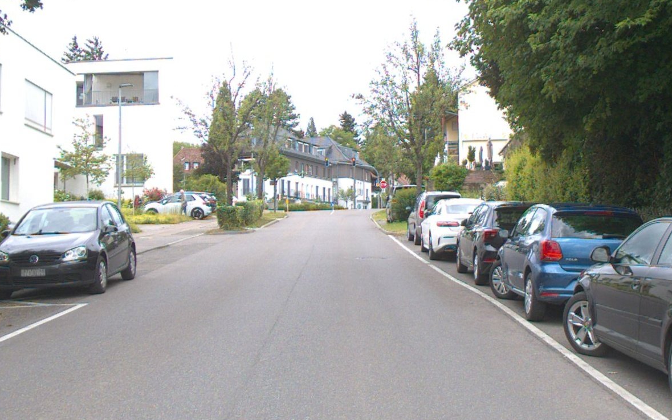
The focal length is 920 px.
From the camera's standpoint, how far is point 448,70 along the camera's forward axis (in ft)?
125

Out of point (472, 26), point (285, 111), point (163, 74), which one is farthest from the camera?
point (163, 74)

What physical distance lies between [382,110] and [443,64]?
3147 mm

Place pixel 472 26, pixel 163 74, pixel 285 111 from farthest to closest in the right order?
pixel 163 74 → pixel 285 111 → pixel 472 26

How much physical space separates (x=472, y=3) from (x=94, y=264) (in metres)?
7.98

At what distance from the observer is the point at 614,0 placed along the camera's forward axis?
14.1 metres

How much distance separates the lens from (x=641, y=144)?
63.3 feet

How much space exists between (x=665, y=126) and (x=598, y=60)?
3.72 metres

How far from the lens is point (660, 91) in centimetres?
1558

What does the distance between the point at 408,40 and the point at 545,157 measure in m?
14.2

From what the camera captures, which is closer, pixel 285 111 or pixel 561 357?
pixel 561 357

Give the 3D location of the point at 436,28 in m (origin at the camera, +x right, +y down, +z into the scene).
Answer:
(4.29, -7.40, 39.00)

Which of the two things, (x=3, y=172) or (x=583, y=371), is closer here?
(x=583, y=371)

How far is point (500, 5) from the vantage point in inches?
573

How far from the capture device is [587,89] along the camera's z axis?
15940mm

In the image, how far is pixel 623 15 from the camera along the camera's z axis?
13969 millimetres

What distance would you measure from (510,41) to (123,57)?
5639 centimetres

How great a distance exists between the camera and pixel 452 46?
813 inches

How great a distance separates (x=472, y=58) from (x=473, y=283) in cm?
651

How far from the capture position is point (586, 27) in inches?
634

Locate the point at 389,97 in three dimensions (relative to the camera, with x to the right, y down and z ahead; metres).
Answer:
(2.33, -4.66, 39.98)

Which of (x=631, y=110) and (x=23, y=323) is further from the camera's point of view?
(x=631, y=110)

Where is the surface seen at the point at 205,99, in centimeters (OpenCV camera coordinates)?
(-543, -438, 3832)
